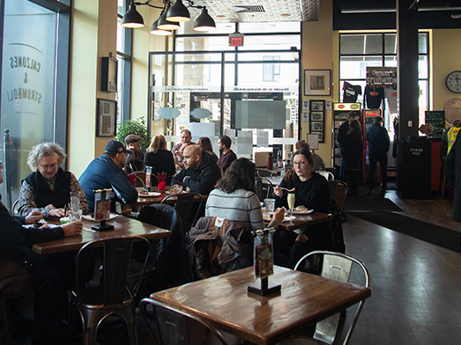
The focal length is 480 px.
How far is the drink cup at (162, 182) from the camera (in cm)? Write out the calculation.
Opposite edges: (162, 172), (162, 192)
True size ≈ 23.8 cm
Size in the image = 192 - 172 = 20 px
Distance from the camera = focal length · true size / size in the image = 480 · 23.8 / 20 = 571.2 cm
